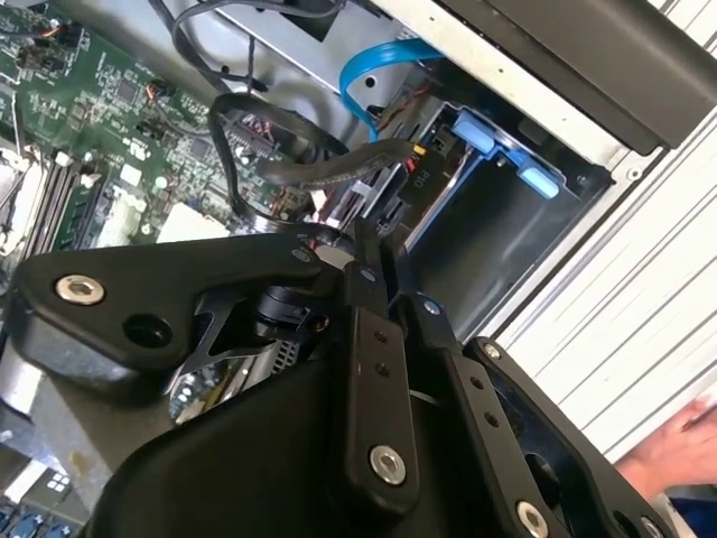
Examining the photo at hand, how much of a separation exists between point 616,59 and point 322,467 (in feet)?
0.51

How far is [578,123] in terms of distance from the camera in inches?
6.00

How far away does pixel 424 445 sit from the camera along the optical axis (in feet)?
0.27

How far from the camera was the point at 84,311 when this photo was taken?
67 mm

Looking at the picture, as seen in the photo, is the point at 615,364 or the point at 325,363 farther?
the point at 615,364

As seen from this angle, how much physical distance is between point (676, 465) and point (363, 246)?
2.033 ft

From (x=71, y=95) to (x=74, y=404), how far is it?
0.32m

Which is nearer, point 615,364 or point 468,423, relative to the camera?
point 468,423

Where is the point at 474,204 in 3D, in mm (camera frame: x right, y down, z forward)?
(74, -39, 280)

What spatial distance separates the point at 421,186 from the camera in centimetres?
18.4

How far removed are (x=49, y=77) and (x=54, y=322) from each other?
324mm

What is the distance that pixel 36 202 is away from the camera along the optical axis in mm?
332

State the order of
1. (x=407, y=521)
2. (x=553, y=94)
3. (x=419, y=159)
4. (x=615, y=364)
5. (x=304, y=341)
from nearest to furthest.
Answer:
(x=407, y=521), (x=304, y=341), (x=553, y=94), (x=419, y=159), (x=615, y=364)

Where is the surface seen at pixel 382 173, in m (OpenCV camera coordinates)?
(0.011, -0.040, 0.191)

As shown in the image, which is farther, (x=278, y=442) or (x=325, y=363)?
(x=325, y=363)

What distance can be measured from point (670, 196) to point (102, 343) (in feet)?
1.22

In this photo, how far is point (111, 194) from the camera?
1.090 ft

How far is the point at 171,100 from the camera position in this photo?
0.994 ft

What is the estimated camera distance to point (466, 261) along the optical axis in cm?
24.8

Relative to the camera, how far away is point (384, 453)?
0.07 meters

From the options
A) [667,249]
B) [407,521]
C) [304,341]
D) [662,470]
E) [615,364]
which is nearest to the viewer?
[407,521]

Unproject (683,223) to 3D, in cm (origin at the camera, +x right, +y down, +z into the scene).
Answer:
(24.3, -3.2, 32.6)

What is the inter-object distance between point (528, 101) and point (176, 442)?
5.77 inches
